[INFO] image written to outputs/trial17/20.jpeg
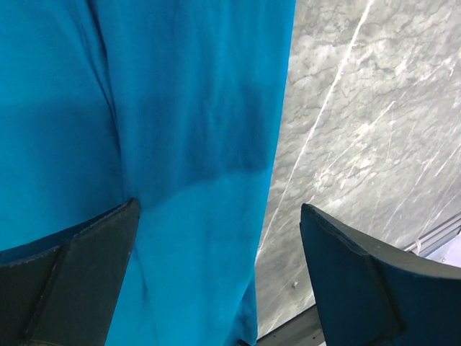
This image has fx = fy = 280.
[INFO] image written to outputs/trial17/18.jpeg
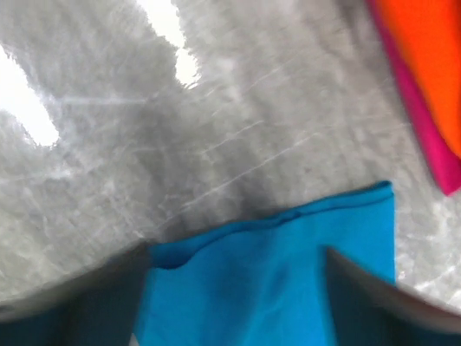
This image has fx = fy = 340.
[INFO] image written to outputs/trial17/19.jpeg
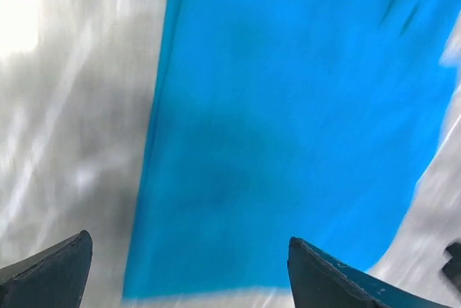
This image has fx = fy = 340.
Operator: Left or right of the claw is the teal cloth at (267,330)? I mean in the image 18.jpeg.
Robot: right
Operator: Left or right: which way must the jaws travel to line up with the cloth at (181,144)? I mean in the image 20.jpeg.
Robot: My answer: left.
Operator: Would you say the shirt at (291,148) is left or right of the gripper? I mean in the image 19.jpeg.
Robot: The shirt at (291,148)? right.
